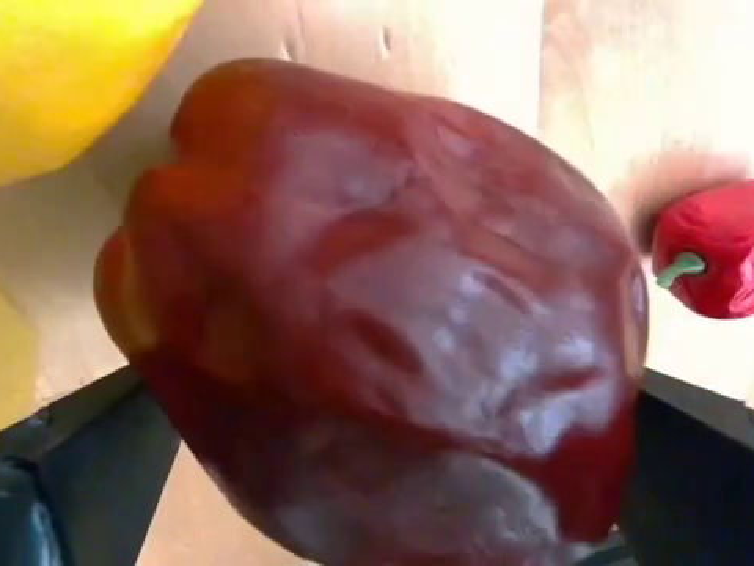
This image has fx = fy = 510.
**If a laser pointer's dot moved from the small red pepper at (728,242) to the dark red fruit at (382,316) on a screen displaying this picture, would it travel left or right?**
Left

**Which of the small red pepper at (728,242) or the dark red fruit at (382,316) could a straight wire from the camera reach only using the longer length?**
The small red pepper

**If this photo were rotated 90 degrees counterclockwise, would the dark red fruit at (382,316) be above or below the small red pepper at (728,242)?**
Below

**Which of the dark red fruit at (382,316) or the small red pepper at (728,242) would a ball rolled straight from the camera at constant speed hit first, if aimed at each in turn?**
The dark red fruit

